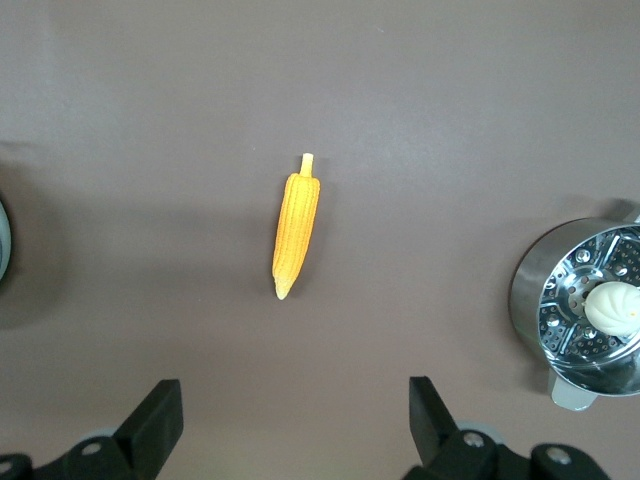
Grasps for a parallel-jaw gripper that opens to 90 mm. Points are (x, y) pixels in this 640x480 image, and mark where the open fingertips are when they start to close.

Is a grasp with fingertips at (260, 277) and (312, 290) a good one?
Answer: No

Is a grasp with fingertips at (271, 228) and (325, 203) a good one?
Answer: Yes

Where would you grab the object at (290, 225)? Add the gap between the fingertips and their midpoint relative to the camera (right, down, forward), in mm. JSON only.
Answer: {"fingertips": [[272, 222], [318, 231]], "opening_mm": 68, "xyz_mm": [-38, -21, 557]}

